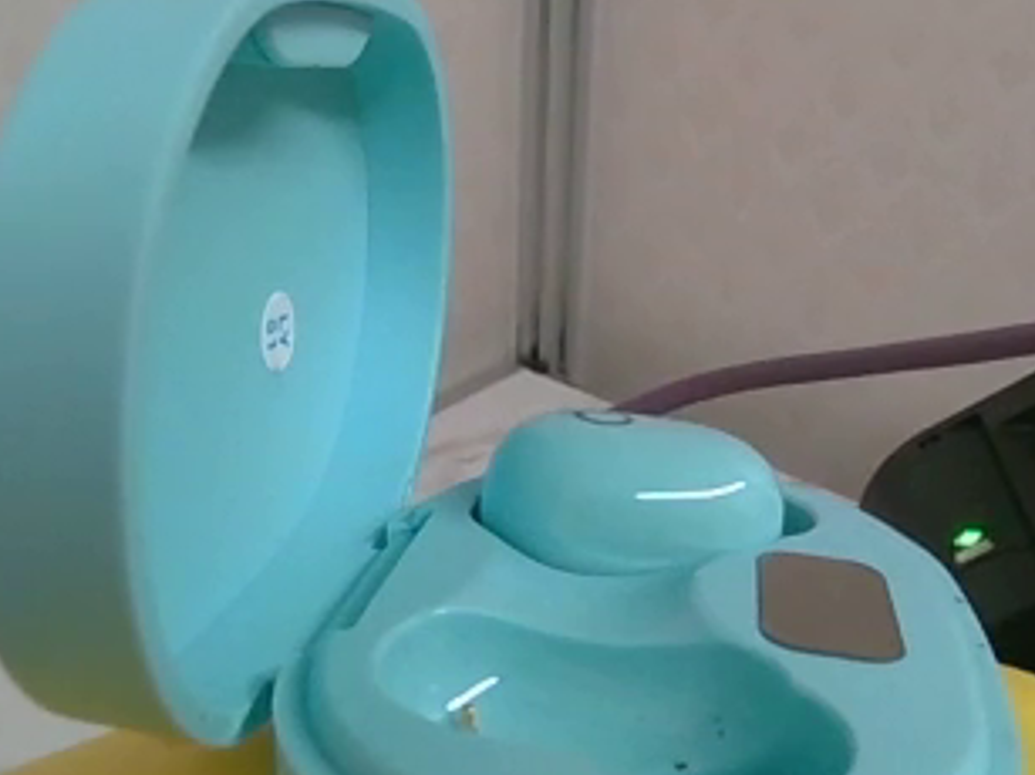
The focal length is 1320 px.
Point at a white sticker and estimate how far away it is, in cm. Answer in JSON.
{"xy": [281, 331], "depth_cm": 9.0}
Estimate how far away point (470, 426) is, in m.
0.887
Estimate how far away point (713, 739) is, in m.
0.071
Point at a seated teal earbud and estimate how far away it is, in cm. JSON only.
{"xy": [595, 490], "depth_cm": 8.7}
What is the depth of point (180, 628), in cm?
7.0
